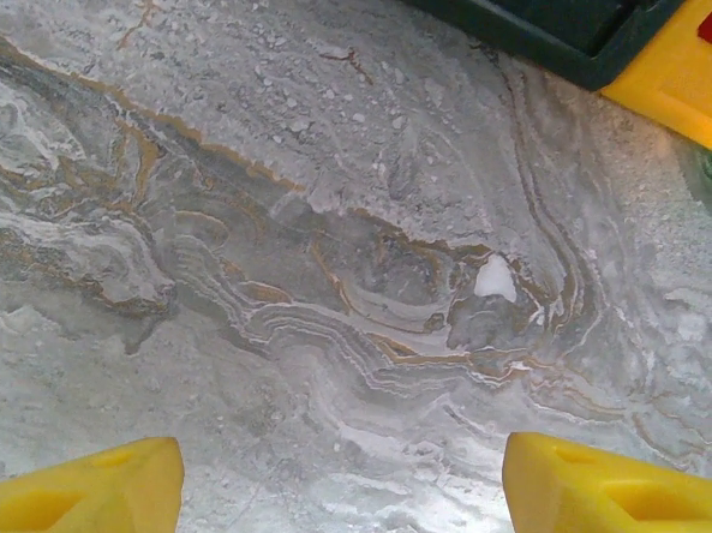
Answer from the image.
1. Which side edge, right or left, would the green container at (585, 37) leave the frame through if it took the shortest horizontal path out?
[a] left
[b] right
[b]
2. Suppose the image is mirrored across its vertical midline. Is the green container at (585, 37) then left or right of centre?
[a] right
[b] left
[b]
